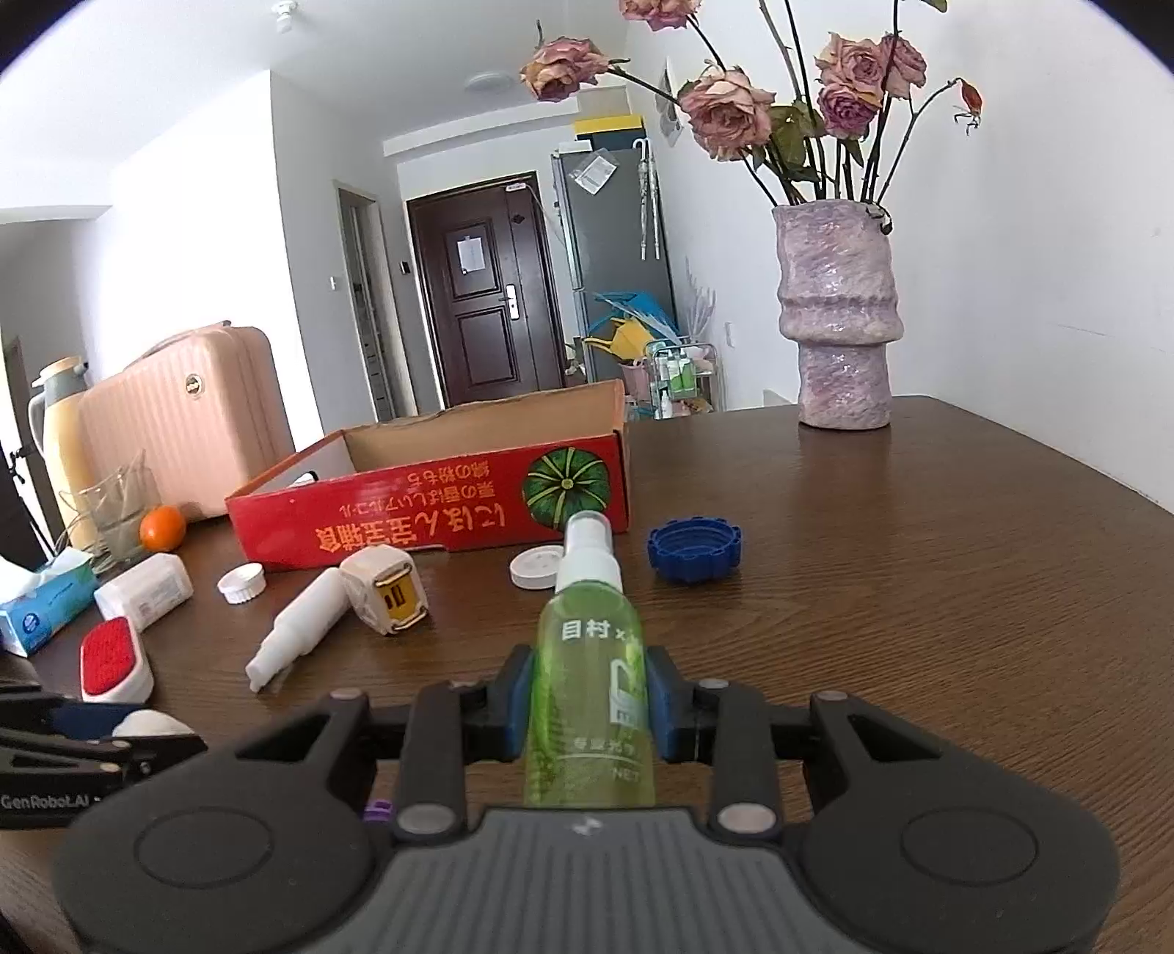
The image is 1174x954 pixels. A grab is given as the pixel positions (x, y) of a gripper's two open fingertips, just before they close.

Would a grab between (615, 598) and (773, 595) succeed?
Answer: No

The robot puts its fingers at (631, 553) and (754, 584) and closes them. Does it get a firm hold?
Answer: Yes

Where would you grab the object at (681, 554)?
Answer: [[633, 567], [759, 557]]

